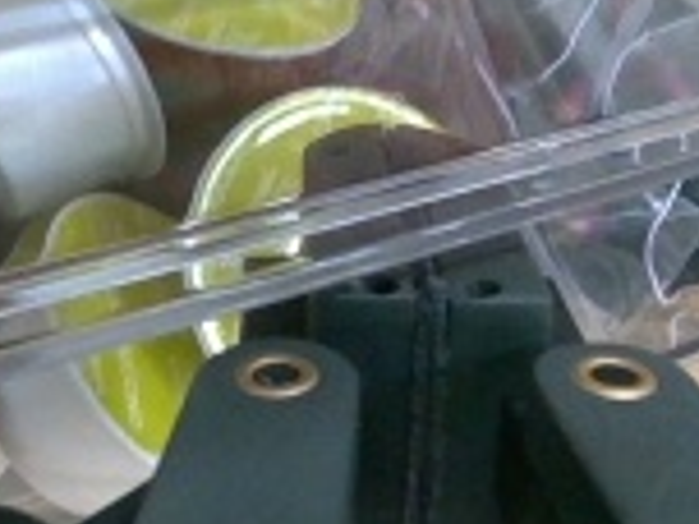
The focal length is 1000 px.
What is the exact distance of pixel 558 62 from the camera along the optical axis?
220mm

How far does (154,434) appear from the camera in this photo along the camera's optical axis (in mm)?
140

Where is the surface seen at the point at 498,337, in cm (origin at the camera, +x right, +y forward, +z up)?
(1.3, 8.8, -0.7)

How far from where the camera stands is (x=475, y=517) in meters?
0.089

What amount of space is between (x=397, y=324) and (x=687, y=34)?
0.171 metres

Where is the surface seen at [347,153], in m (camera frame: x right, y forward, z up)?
(0.000, 0.123, 0.013)

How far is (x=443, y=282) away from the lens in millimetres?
91

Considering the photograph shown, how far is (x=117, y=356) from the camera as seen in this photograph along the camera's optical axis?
5.53 inches

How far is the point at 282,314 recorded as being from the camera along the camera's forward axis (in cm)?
9.7

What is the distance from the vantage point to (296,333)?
9.6 cm

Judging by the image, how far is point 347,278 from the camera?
9.4 centimetres

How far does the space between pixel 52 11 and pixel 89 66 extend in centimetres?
1.1

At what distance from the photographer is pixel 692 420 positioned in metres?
0.074

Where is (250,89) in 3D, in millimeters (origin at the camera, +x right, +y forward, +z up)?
(-17, 169, 29)
